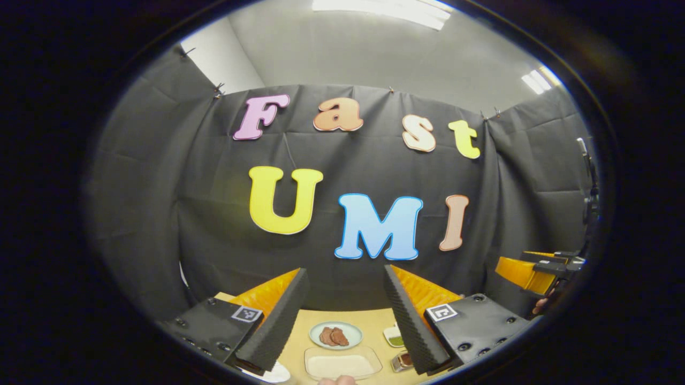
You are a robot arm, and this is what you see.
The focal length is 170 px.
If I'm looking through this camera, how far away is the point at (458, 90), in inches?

~61.2 in

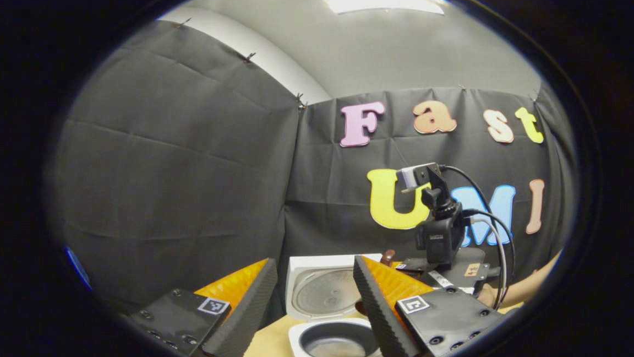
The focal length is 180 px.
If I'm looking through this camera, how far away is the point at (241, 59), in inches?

~30.9 in

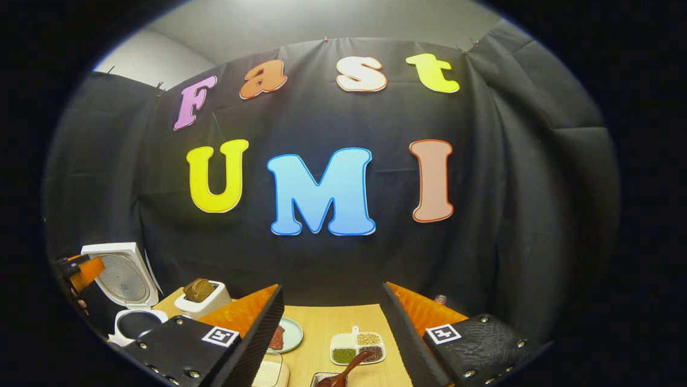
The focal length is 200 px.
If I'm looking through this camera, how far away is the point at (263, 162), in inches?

~23.7 in

